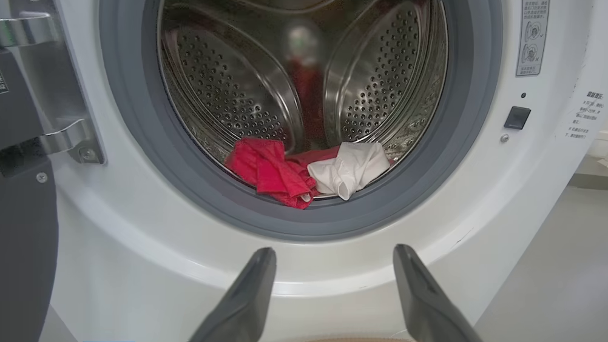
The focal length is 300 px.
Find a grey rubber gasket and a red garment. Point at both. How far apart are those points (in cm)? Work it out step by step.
Grey rubber gasket: at (337, 219), depth ≈ 35.9 cm
Red garment: at (278, 174), depth ≈ 38.6 cm
Offset across the image ≈ 9.5 cm
Depth offset = 38.6 - 35.9 = 2.7 cm
Distance = √(offset across the image² + depth offset²) = √(9.5² + 2.7²) = 9.9 cm
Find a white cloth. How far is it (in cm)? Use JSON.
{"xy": [342, 173], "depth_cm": 40.2}
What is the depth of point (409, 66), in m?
0.529
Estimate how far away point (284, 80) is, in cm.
56.4
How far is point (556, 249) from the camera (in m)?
0.885
